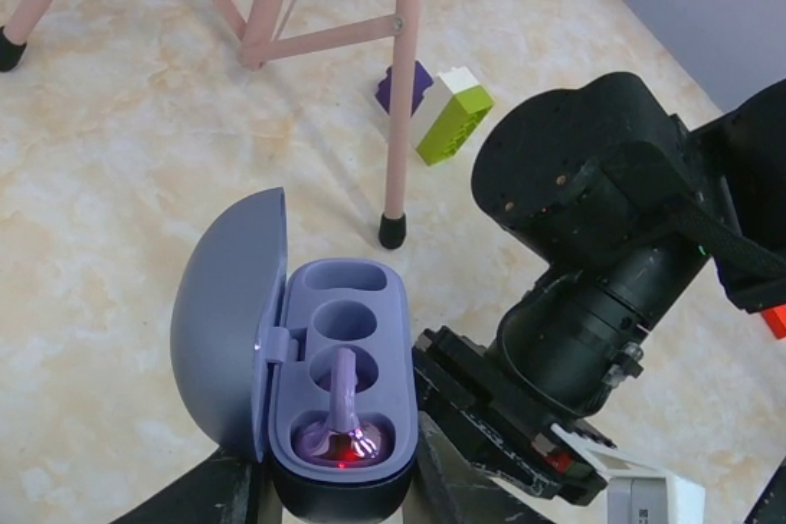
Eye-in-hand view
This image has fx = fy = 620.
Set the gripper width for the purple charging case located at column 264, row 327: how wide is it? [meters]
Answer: approximately 0.052 meters
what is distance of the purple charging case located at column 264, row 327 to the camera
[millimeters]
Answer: approximately 105 millimeters
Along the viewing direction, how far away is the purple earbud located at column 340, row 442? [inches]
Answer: approximately 4.1 inches
